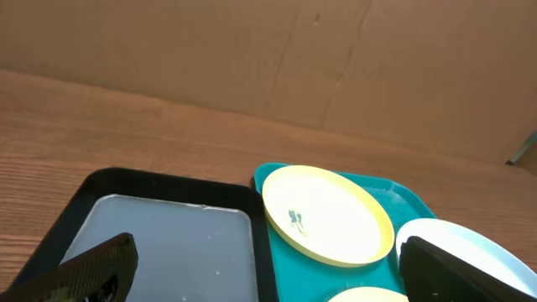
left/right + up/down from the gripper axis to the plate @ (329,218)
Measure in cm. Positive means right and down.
[8.3, 17.9]
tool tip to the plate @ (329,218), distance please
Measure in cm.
30.4
